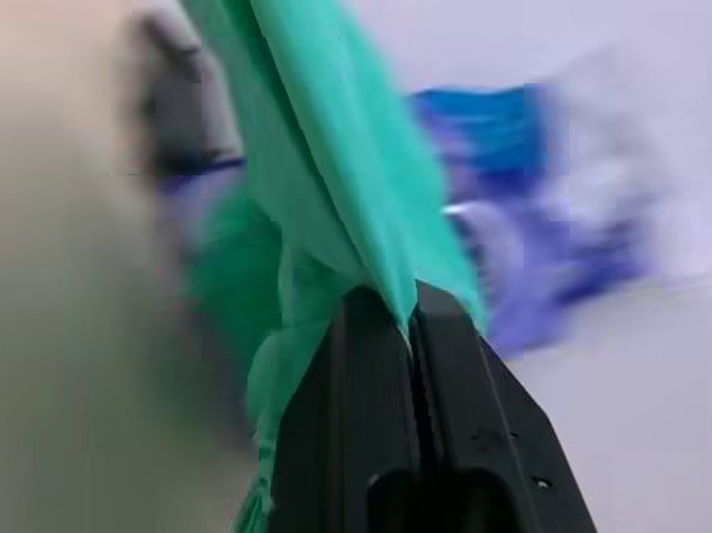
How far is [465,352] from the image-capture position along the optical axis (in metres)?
0.074

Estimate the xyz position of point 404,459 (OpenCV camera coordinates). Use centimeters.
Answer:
(0.5, 2.0, 6.1)

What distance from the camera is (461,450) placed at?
62mm

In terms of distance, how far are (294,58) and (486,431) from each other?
0.054 metres

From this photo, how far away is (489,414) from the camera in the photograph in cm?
6.7

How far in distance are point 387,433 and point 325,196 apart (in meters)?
0.038

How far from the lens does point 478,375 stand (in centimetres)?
7.1

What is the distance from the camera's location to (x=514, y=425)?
6.7 centimetres

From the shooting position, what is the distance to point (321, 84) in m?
0.077

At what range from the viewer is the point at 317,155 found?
80 mm

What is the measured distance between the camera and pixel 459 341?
0.076 m

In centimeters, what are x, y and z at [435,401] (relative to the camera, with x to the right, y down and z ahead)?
(0.9, 1.6, 6.8)

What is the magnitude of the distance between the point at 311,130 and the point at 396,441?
0.043 meters

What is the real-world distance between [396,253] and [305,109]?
2.4 cm

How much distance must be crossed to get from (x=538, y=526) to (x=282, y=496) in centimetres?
2.6

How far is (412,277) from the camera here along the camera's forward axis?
82 millimetres

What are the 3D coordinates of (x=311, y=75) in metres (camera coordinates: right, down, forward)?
(-0.006, -0.026, 0.077)
